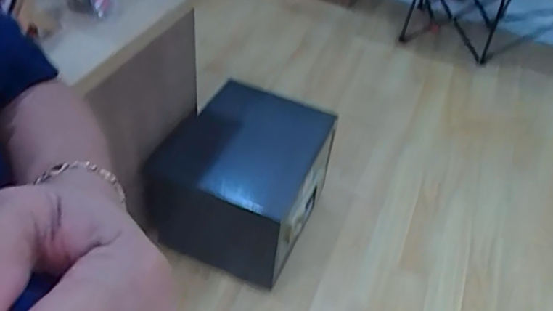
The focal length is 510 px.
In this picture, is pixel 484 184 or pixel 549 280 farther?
pixel 484 184

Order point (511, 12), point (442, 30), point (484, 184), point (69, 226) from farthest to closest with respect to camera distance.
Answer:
point (511, 12) > point (442, 30) > point (484, 184) > point (69, 226)

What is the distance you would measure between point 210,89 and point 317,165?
1.293 ft

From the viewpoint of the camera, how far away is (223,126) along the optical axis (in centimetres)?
145.8

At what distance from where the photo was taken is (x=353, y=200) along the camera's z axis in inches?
70.15

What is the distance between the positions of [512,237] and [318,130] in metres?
0.692

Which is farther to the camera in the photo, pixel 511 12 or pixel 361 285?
pixel 511 12

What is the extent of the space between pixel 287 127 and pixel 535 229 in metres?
0.800

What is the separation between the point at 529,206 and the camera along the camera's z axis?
1.540m

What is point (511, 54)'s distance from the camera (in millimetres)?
2431

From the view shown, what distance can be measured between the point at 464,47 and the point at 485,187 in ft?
2.702

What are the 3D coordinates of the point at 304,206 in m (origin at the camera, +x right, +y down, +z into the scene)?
(0.075, 0.136, 1.360)

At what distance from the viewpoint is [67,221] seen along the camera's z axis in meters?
0.169

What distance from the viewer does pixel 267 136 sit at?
4.605 ft

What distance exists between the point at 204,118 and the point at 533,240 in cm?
102.2

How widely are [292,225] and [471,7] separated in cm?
143.2

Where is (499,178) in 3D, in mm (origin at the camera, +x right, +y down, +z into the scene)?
(737, 76, 1685)

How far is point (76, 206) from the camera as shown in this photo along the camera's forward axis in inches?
6.80

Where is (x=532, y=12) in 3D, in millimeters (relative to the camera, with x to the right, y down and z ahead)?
(1256, -700, 2503)

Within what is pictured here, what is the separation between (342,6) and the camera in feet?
8.044

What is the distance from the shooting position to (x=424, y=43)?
2441mm

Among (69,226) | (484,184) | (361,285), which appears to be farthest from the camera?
(484,184)
